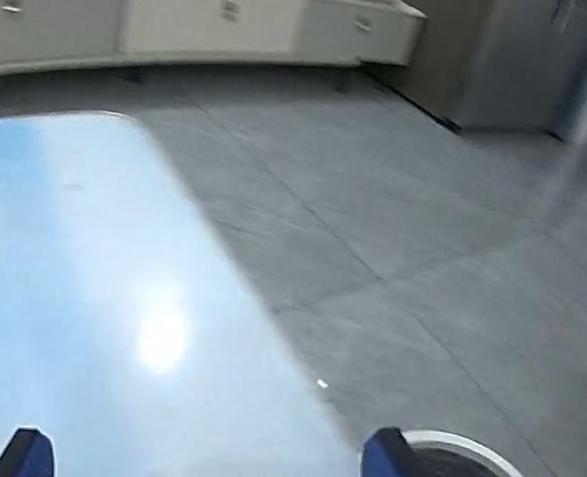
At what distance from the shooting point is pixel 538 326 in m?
1.229

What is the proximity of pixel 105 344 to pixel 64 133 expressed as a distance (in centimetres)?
21.3

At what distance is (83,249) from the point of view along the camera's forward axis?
30.9cm

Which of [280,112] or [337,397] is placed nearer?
[337,397]

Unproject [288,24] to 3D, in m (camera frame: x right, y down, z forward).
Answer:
(0.000, -0.683, 1.711)

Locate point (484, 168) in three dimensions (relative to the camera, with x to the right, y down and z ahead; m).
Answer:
(0.679, -0.253, 1.907)

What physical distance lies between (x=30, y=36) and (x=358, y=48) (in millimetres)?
1145

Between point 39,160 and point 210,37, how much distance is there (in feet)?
4.327

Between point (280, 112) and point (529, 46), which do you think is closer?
point (280, 112)

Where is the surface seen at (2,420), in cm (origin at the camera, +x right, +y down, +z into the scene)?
(-12.3, 7.7, 20.8)

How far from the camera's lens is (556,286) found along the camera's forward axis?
55.57 inches

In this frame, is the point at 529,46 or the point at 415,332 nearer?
the point at 415,332

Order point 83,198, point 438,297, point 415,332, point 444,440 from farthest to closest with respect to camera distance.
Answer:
point 438,297, point 415,332, point 444,440, point 83,198

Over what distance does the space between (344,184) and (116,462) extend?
1296 mm

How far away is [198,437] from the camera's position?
9.28 inches

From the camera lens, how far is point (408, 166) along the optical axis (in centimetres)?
169.1

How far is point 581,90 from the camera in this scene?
8.143ft

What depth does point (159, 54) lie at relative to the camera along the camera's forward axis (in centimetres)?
151.1

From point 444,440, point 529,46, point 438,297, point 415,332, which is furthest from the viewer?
point 529,46

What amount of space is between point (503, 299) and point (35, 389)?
1.213 meters

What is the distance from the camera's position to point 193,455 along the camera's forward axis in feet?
0.747

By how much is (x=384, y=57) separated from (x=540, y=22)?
0.665 metres

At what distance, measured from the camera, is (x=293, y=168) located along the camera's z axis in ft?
4.770
